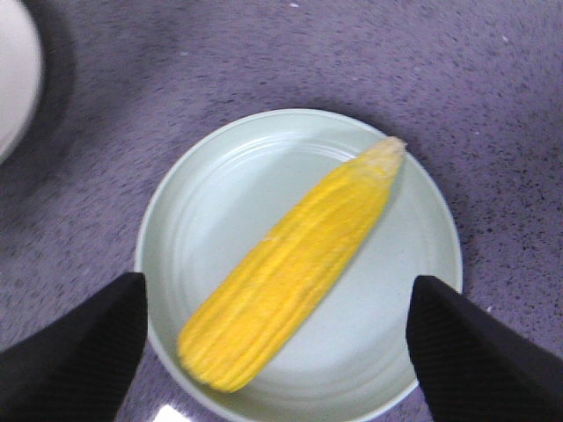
Camera-to-surface at (300,156) range?
Answer: Roughly 0.278 m
Depth reading at the surface at (376,339)?
Answer: Roughly 0.248 m
Based on this photo, what's the distance between the surface at (94,220) and the surface at (376,339)?
Answer: Roughly 0.194 m
For this photo, is the surface at (164,20) or the surface at (449,371) closer to the camera?
Answer: The surface at (449,371)
Less than 0.6 m from the camera: is that where the surface at (347,156) is?
Answer: Yes
Using depth, how far is the surface at (127,229) from the surface at (347,156)?
Answer: Roughly 0.150 m
